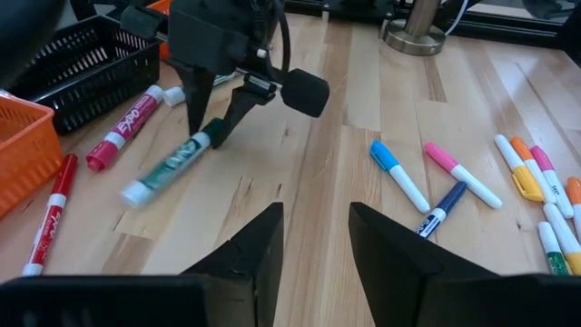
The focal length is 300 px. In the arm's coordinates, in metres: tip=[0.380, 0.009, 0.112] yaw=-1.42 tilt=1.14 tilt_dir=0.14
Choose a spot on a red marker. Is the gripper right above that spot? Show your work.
Red marker: at (50, 213)
Spot straight below the gripper: (305, 324)
Offset right in the picture ≈ -0.197 m
Offset up in the picture ≈ 0.071 m
Picture right, in the arm's axes = (cos(yaw), sin(yaw)) = (cos(-1.42), sin(-1.42)) = (0.150, -0.989)
Picture up, in the arm's axes = (-sin(yaw), cos(yaw)) = (0.989, 0.150)
Move = offset right × picture right + offset up × picture up = -0.197 × (0.150, -0.989) + 0.071 × (0.989, 0.150) = (0.041, 0.205) m
Target = tip + move = (0.380, 0.009) + (0.041, 0.205) = (0.421, 0.214) m
Distance to move = √(0.041² + 0.205²) = 0.209 m
Lined up (within 0.02 m)? 0.209 ≥ 0.02, so no
